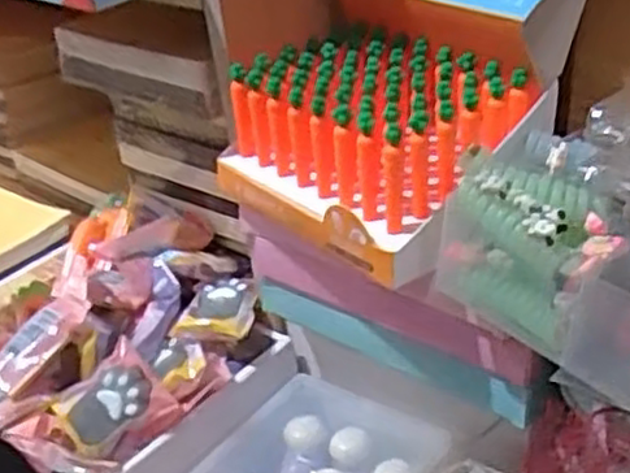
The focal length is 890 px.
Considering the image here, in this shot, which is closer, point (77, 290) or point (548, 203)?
point (548, 203)

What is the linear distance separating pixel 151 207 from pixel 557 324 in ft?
1.340

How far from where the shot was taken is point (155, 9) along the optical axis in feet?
1.962

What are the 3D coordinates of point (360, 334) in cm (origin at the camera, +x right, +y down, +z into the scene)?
(3.0, 6.4, 57.3)

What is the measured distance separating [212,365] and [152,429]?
0.063 metres

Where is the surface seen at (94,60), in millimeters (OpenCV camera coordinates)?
(-165, -132, 682)

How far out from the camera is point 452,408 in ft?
1.922

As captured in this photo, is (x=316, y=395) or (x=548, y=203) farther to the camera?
(x=316, y=395)

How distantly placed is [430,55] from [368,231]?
0.129m

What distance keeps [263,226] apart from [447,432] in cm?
18.4

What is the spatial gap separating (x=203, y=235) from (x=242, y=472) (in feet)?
0.692

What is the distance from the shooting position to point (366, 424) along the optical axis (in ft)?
2.034

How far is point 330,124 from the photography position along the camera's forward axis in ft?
1.598

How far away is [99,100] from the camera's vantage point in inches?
35.31

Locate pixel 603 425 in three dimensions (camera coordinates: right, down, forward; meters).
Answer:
(0.144, 0.094, 0.431)

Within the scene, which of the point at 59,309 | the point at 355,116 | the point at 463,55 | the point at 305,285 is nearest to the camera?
the point at 355,116

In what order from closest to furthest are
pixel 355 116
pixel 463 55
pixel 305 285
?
pixel 355 116
pixel 463 55
pixel 305 285

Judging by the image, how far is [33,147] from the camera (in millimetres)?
925

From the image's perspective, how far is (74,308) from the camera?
646mm

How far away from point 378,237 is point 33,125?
1.901 ft

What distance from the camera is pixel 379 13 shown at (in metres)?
0.578

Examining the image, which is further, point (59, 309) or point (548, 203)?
point (59, 309)

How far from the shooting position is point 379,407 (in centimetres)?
62.1
